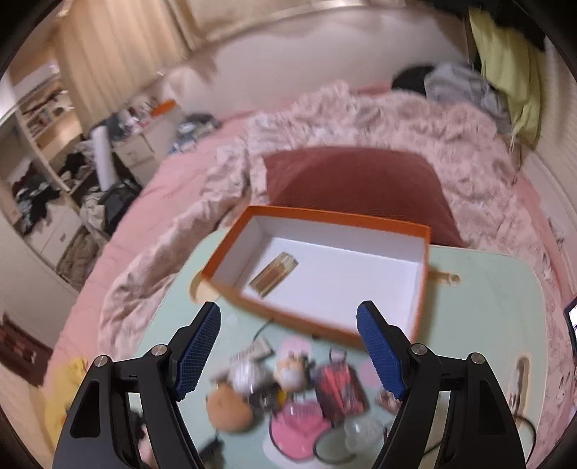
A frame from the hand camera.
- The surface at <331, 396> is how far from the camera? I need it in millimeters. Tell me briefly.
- The surface at <331, 396> sits 161 mm from the camera.
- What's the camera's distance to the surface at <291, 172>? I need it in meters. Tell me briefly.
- The range from the camera to the surface at <291, 172> is 0.35 m.
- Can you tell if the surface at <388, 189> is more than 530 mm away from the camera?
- no
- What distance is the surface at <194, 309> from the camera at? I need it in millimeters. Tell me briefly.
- In camera coordinates, the surface at <194, 309> has a depth of 303 mm.
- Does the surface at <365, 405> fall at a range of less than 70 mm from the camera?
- no
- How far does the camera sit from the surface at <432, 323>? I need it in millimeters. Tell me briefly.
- The range from the camera to the surface at <432, 323> is 193 mm.
